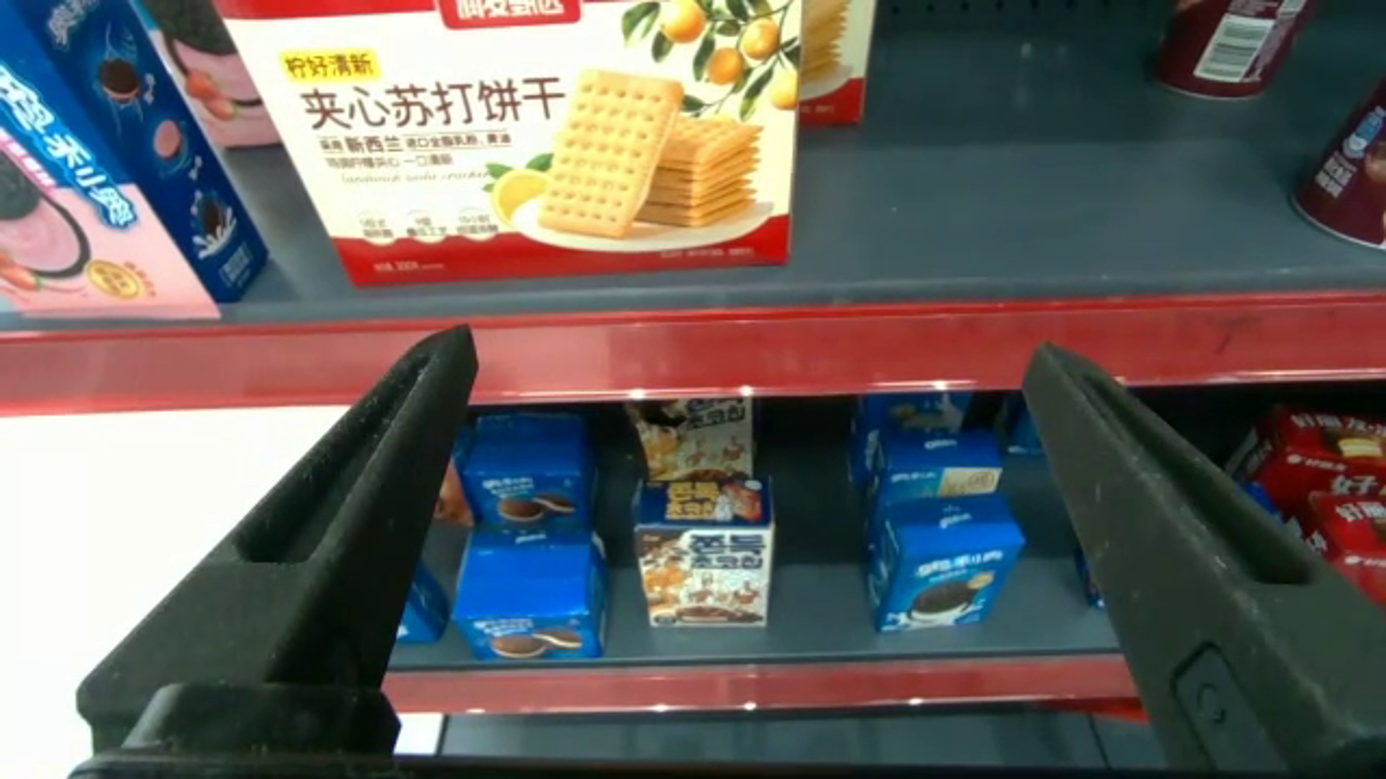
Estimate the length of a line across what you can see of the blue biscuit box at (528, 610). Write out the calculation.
Actual size ≈ 11.4 cm
Edge pixels: (528, 533), (528, 658)
Size in the image = 658 - 533 = 125 px
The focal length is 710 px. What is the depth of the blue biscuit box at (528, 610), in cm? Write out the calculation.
Distance from the camera = focal length × actual size / size in the image = 710 × 11.4 / 125 = 64.8 cm
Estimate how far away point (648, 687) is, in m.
0.69
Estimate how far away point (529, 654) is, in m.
0.64
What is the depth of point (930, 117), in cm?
40.9
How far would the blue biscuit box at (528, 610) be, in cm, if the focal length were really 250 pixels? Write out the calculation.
Distance from the camera = focal length × actual size / size in the image = 250 × 11.4 / 125 = 22.8 cm
